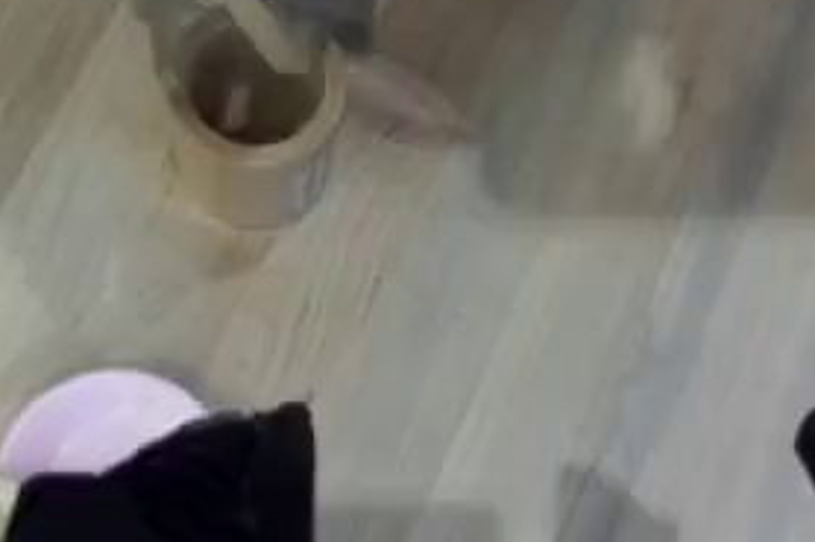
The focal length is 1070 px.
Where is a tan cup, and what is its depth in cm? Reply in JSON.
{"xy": [256, 118], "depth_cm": 37.8}
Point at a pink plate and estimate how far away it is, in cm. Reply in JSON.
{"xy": [107, 411], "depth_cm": 36.2}
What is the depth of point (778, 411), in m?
0.39
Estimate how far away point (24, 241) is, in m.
0.38
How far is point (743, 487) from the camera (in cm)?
37.9
